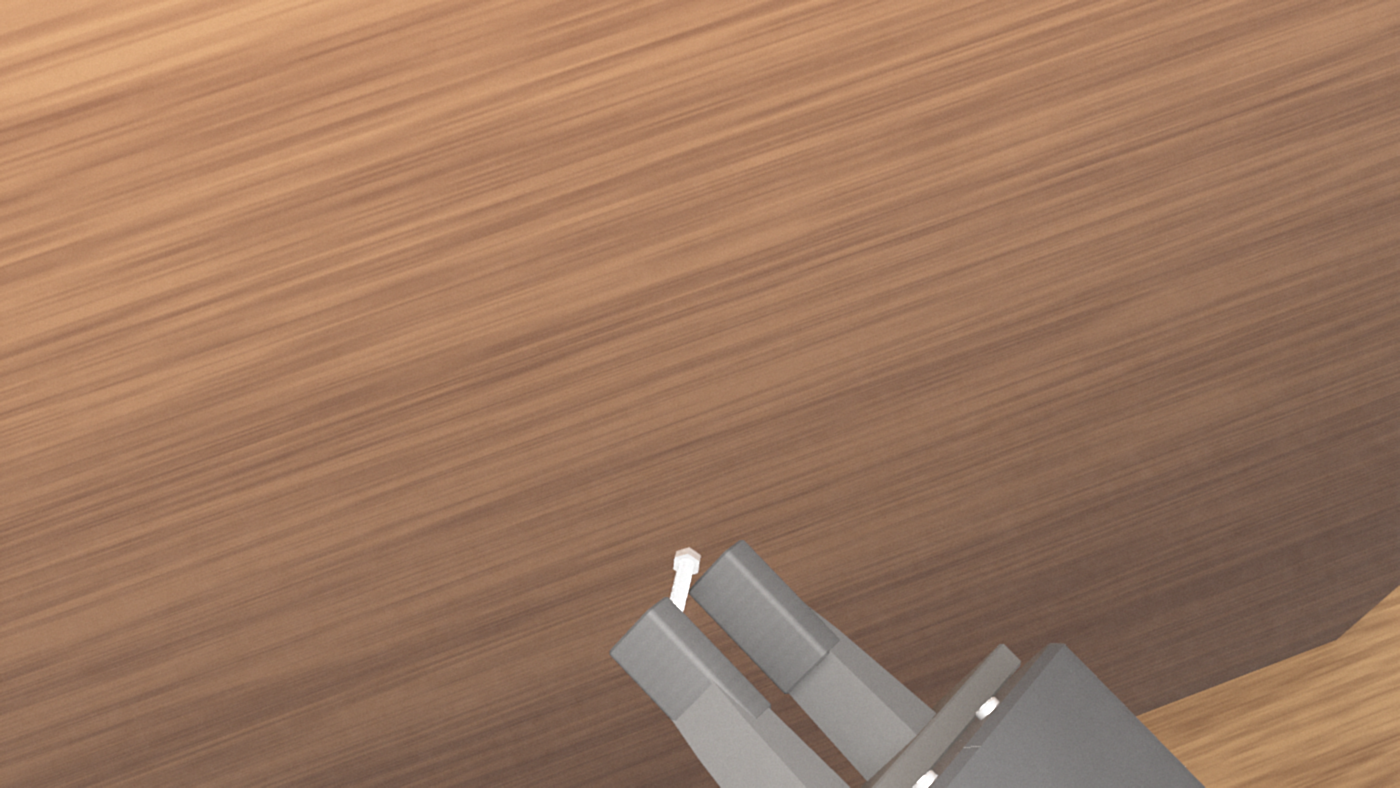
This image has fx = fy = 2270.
**Question:** Give me the range from the camera to the bolt located at column 685, row 570. I need it in inches. No need to be exact.
**Answer:** 17 in

**Question:** What's the depth of the spot at pixel column 1096, row 689 in this frame in inches? No need to be exact.
**Answer:** 17 in

**Question:** Give me the range from the camera to the spot at pixel column 573, row 492. I need it in inches. No need to be exact.
**Answer:** 25 in

**Question:** How far back from the lens is the spot at pixel column 851, row 714 in inches? No need to be exact.
**Answer:** 17 in

**Question:** How far off is the spot at pixel column 841, row 786 from whoever took this picture in inches? No need to be exact.
**Answer:** 16 in

**Question:** how far away is the spot at pixel column 673, row 625 from the camera in this shot
I need it in inches. No need to be exact.
**Answer:** 16 in

